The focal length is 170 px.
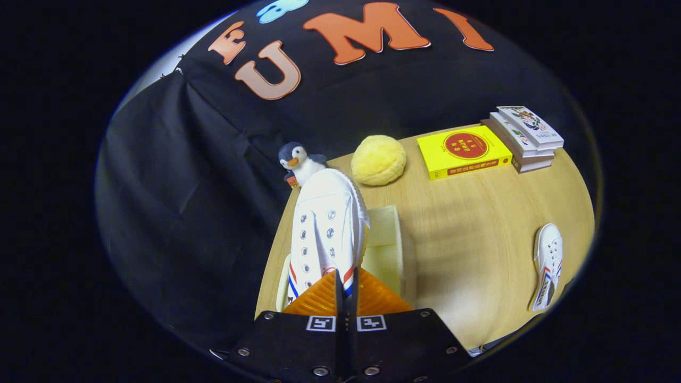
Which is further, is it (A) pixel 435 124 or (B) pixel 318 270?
(A) pixel 435 124

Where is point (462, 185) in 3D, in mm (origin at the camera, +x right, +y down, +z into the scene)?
(310, -38, 391)

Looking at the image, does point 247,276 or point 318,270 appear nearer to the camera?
point 318,270

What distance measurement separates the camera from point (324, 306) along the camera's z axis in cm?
8.6

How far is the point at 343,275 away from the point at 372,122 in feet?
2.37

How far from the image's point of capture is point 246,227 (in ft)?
2.87

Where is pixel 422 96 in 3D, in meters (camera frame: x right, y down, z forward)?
(0.297, -0.452, 0.516)

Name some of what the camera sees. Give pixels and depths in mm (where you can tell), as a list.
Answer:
- table [468,228]: 318 mm
- yellow plush ball [378,159]: 450 mm
- white shoe [326,232]: 149 mm
- storage box [387,248]
- penguin toy [299,161]: 569 mm

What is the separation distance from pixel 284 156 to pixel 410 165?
16.29 inches

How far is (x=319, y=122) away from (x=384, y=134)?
0.31 metres

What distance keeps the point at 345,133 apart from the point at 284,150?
1.134 ft

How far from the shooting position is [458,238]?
0.32 meters

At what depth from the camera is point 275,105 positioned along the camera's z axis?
2.250 ft

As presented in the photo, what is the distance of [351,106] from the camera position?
64.0 cm

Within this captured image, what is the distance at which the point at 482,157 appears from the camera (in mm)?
362

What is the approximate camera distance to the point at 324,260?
140 mm

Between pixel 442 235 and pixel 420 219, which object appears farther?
pixel 420 219

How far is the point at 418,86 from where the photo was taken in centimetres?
48.5
